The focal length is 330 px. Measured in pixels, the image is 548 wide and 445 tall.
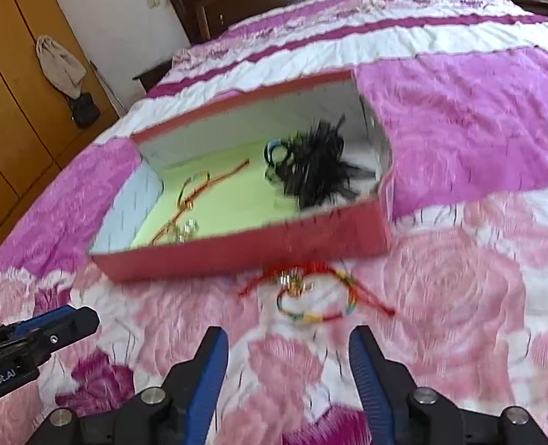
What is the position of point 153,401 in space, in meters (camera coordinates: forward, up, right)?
(0.070, -0.045, -0.032)

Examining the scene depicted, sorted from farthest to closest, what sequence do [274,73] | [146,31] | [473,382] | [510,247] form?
[146,31], [274,73], [510,247], [473,382]

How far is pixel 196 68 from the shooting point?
1.133m

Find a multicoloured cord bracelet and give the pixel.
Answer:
(318, 292)

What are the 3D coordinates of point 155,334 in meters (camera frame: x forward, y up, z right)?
(0.238, -0.087, -0.096)

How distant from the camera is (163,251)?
9.62 inches

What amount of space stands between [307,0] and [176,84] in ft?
3.116

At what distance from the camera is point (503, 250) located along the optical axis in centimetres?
17.4

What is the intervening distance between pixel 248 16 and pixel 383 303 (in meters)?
1.946

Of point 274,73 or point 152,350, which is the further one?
point 274,73

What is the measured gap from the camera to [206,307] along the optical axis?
0.243m

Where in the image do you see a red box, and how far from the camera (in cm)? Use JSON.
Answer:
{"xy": [249, 255], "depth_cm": 23.6}

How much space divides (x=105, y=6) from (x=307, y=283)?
2.533 meters

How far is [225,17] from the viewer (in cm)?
167.4

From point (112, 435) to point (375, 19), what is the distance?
3.695 ft

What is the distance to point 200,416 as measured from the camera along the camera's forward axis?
0.243ft

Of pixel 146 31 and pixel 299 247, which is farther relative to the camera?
pixel 146 31

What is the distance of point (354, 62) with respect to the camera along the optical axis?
1.809 feet

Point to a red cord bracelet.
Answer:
(201, 191)

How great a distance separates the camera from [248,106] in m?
0.323
